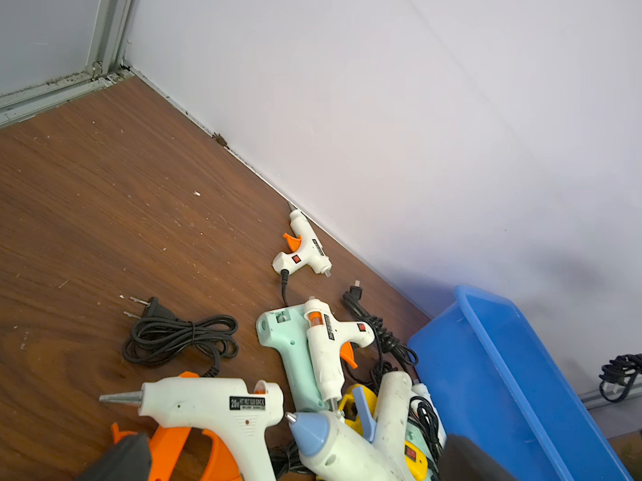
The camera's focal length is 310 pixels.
Camera depth of the white glue gun at (213, 404) relative to the orange trigger at (347, 355): closer.
In this photo, the way the orange trigger at (347, 355) must go, left or right, to reach the white glue gun at (213, 404) is left.
